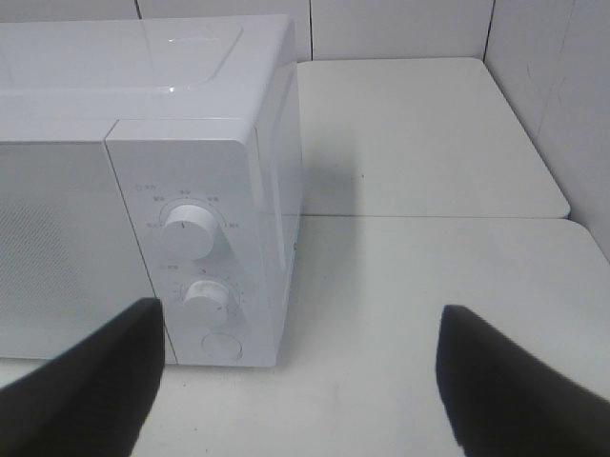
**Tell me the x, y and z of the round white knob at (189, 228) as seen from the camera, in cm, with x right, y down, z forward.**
(-7.8, 1.2, 32.1)

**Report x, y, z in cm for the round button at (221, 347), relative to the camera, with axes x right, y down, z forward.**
(-7.3, 11.9, 41.7)

